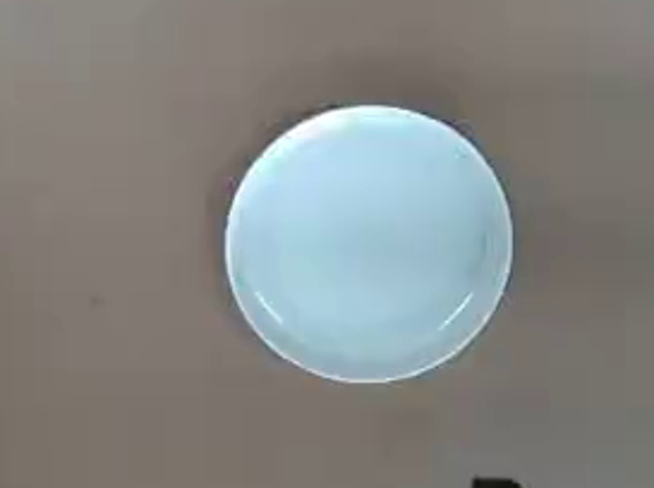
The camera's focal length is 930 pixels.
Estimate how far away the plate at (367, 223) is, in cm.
60.7
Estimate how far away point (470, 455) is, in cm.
64.9
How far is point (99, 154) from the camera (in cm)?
61.4
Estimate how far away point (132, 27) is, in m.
0.60
